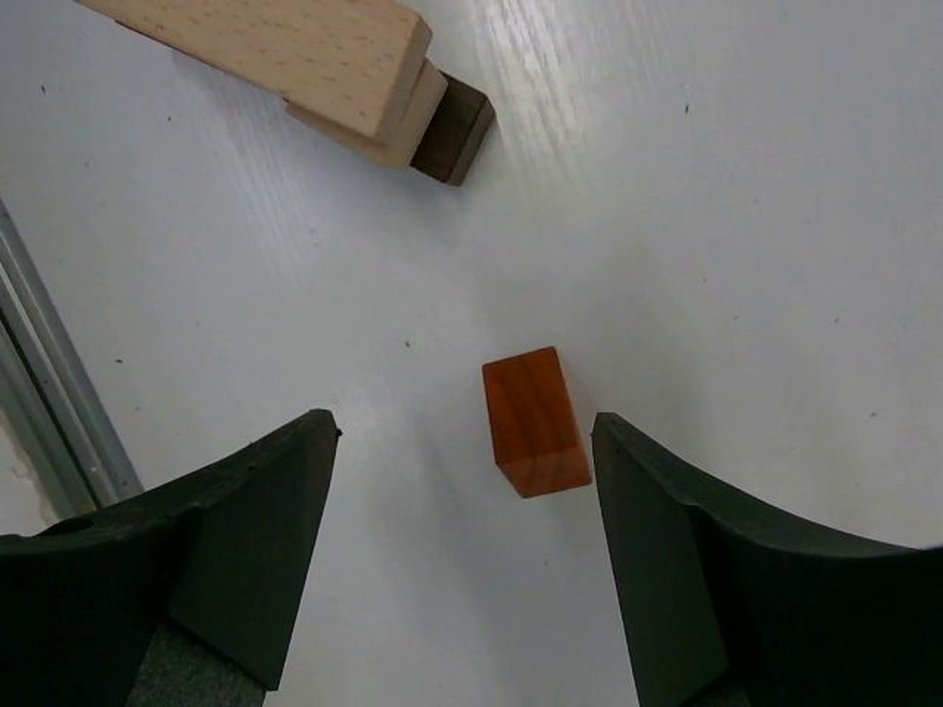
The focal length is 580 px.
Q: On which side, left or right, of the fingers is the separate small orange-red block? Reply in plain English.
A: To center on the separate small orange-red block, the arm must translate right.
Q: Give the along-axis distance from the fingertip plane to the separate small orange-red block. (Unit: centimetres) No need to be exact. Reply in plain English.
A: The axial distance from the jaws to the separate small orange-red block is 3 cm.
